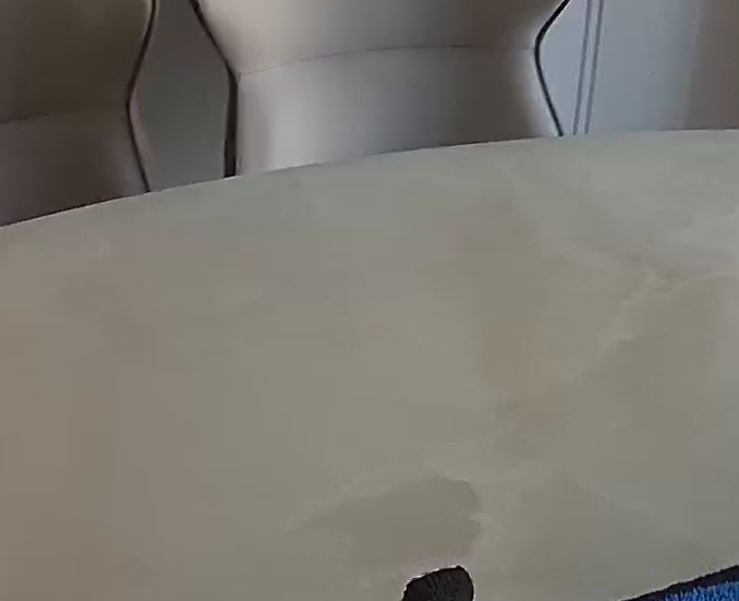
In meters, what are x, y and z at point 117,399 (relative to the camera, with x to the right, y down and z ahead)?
(-0.097, 0.035, 0.303)

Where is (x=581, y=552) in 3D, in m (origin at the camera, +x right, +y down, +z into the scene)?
(0.065, 0.076, 0.237)

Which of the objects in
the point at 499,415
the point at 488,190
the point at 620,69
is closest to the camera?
the point at 499,415

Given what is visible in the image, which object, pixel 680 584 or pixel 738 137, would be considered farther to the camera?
pixel 738 137

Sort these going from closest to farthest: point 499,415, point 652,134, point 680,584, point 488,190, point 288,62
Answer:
point 680,584 → point 499,415 → point 488,190 → point 652,134 → point 288,62

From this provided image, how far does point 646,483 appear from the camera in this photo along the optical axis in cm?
25.9

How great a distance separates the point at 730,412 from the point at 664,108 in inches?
46.71

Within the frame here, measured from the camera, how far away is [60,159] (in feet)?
2.931

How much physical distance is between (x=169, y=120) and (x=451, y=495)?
32.92 inches

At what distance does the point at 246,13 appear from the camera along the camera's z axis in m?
0.893

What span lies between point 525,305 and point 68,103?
2.348ft

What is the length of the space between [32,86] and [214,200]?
572 mm

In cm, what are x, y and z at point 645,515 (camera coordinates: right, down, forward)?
(8.9, 6.8, 24.7)

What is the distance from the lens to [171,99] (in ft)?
3.246

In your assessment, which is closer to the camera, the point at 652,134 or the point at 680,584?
the point at 680,584

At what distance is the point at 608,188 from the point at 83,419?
0.959 ft

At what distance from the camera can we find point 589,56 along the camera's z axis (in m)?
1.261

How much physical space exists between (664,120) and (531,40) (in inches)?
18.76

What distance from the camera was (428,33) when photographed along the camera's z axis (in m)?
0.983

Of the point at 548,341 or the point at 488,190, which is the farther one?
the point at 488,190

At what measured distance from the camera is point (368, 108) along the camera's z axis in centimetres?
99.5

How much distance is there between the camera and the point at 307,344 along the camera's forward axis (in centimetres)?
32.4

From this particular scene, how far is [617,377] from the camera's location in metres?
0.303
